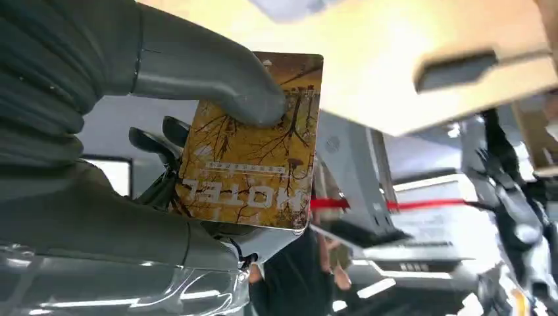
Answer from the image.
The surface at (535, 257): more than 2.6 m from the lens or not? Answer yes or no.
no
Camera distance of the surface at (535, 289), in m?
1.43
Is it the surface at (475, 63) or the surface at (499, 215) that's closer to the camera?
surface at (475, 63)
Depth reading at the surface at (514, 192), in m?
1.50
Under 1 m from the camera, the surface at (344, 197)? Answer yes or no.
no
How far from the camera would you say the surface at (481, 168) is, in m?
1.62
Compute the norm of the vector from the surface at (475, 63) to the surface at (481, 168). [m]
1.65
